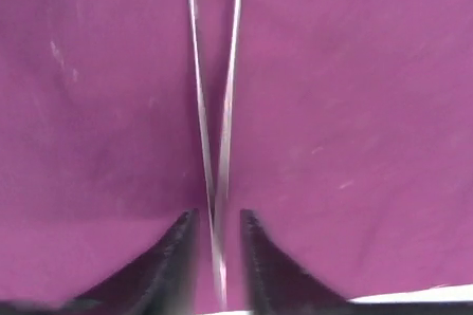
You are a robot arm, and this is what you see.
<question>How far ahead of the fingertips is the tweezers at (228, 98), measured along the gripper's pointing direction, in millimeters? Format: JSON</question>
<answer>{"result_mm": 31}</answer>
